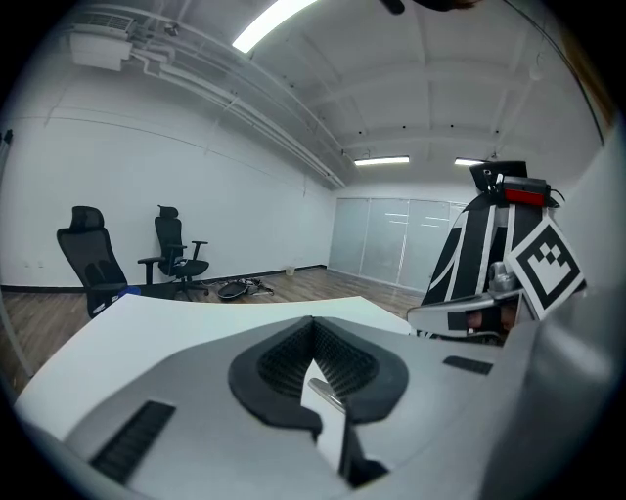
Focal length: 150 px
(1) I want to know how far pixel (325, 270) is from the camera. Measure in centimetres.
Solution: That's 435 centimetres.
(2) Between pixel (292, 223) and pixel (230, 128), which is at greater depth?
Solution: The more distant is pixel (292, 223).
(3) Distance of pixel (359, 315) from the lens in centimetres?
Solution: Approximately 47 centimetres.
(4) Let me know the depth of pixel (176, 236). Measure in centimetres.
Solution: Roughly 151 centimetres.
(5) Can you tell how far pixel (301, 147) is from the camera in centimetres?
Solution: Somewhere near 252 centimetres.
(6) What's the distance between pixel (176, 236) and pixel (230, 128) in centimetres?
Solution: I'd say 188 centimetres.
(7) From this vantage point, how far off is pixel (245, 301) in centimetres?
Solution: I'd say 185 centimetres.
